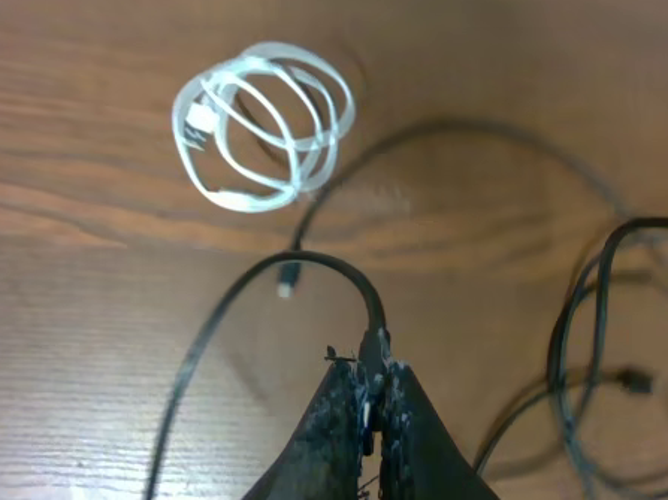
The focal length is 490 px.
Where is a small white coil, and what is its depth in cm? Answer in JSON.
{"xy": [205, 109], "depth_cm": 31.8}
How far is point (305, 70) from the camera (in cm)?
33.4
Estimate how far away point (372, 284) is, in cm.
32.6
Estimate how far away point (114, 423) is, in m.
0.290
